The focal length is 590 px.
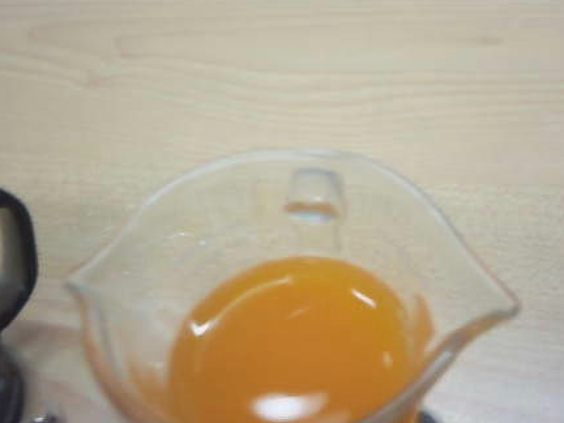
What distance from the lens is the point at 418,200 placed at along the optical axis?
183 millimetres

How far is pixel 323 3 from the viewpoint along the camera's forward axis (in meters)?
0.28

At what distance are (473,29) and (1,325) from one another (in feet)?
0.70

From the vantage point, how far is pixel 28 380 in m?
0.16

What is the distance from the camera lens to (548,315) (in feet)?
0.51

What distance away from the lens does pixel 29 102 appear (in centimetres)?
24.9

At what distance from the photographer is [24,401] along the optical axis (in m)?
0.15

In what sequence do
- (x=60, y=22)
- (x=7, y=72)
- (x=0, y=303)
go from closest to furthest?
(x=0, y=303) → (x=7, y=72) → (x=60, y=22)

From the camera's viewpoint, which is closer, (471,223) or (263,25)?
(471,223)

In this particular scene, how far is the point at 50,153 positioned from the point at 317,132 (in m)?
0.10

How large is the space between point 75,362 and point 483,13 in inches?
8.61

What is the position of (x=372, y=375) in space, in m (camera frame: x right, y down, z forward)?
(0.020, 0.036, 0.132)

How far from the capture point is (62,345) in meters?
0.16

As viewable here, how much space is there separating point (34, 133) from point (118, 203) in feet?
0.19

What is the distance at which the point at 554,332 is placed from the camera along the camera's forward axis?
15.1 centimetres

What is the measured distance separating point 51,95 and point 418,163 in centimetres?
15.5

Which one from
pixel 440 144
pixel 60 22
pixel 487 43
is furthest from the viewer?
pixel 60 22

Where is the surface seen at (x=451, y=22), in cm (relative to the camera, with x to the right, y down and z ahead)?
(7.5, -8.4, 25.9)

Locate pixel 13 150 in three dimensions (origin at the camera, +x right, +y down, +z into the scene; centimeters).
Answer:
(-10.1, -2.3, 22.7)

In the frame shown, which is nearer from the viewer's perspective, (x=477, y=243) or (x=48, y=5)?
(x=477, y=243)

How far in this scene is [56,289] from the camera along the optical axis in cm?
17.8

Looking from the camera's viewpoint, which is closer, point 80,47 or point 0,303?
point 0,303

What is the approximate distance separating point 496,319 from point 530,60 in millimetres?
128
